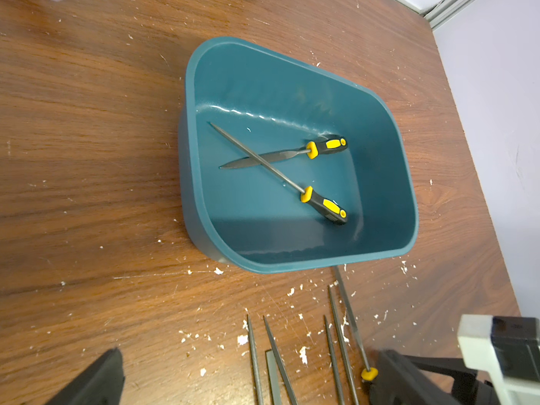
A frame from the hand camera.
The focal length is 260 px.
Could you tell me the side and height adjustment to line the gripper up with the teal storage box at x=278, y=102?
right 3.2 centimeters and up 5.9 centimeters

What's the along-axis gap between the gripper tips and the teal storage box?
21.6 centimeters

